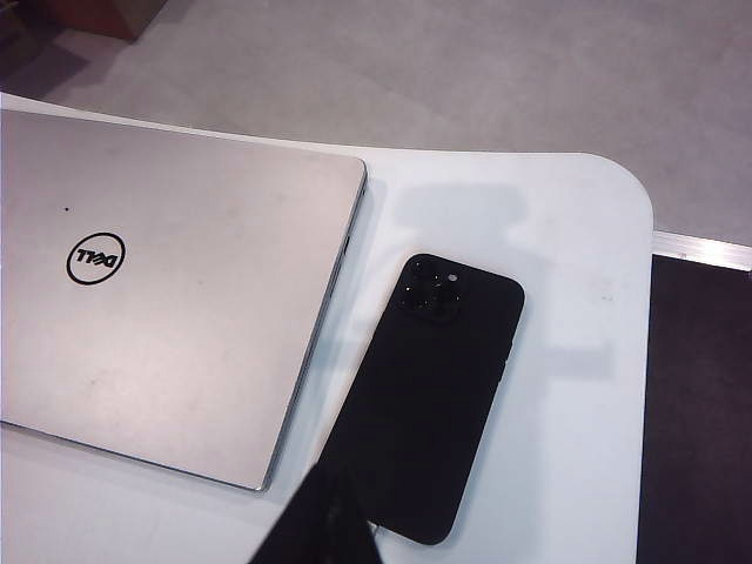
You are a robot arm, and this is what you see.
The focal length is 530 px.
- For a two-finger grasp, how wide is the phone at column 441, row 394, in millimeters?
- 79 millimeters.
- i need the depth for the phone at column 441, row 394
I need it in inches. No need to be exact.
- 12 inches.
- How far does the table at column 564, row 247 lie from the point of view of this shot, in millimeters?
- 358 millimeters.
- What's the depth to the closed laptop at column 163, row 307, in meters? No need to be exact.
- 0.34 meters.
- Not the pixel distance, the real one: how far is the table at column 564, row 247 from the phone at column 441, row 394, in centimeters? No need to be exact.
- 13 centimeters.
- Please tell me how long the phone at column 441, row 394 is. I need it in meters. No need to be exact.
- 0.16 meters.
